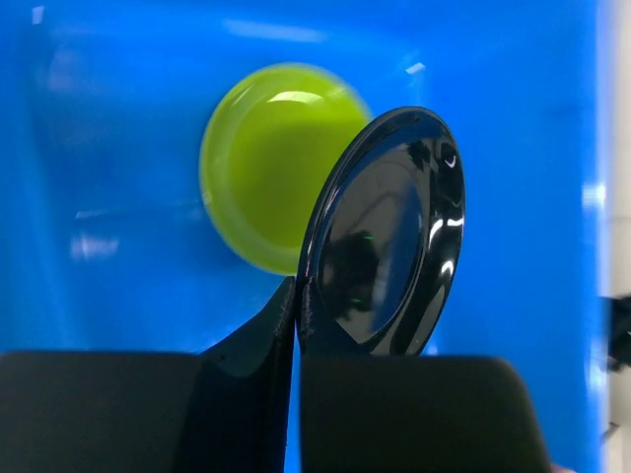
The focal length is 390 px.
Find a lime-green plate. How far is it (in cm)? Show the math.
Position in the image: (261, 168)
Endpoints: (228, 246), (314, 67)
Apparent size = √((314 - 228)² + (246 - 67)²) = 199 px
Physical size ≈ 14.3 cm
Depth = focal length · physical size / apparent size = 390 · 14.3 / 199 = 28.0 cm
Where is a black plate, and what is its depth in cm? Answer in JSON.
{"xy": [385, 237], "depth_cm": 19.8}
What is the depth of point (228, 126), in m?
0.254
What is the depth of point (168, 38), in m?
0.240
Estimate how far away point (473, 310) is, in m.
0.358
